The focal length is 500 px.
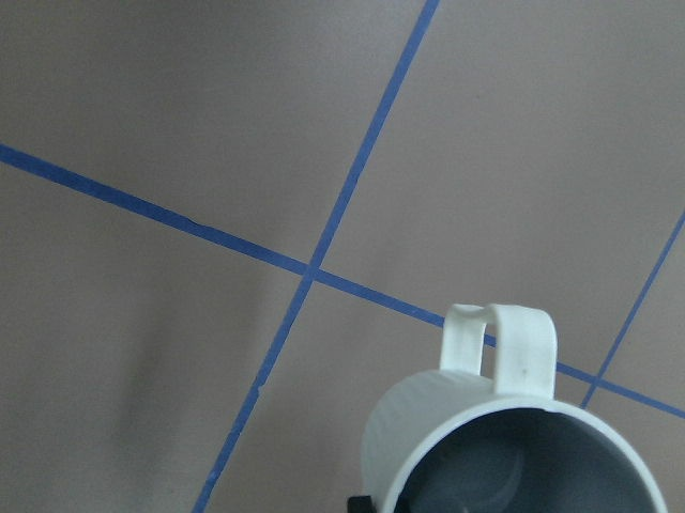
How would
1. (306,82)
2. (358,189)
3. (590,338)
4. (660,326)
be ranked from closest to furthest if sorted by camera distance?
1. (306,82)
2. (358,189)
3. (590,338)
4. (660,326)

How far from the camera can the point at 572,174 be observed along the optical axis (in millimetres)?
474

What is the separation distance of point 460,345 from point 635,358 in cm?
50.7

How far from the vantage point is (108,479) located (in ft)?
1.208

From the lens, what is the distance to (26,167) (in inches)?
11.65

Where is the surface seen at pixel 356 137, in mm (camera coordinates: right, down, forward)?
(10, -92, 376)

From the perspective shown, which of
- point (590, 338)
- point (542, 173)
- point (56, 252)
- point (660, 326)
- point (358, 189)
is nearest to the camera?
point (56, 252)

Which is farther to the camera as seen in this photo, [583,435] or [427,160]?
[427,160]

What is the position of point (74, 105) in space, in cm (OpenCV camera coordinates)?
(-16.1, -9.3, 29.7)

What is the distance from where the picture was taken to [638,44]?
46.4 centimetres

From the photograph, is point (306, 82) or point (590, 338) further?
point (590, 338)

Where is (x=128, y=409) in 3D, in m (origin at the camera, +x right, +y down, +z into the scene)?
(-0.155, 0.109, 0.361)

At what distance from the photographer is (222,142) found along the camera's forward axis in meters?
0.338

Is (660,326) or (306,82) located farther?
(660,326)

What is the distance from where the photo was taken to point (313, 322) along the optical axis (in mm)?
404

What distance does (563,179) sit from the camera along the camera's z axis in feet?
1.547

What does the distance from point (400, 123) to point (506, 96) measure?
10.4cm

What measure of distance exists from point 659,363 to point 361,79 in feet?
1.736

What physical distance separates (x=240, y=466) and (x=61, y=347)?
0.172 m

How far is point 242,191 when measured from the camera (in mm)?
352

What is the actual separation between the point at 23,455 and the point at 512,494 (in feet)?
1.060

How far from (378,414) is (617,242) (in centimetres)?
44.1

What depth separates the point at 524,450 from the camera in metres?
0.189
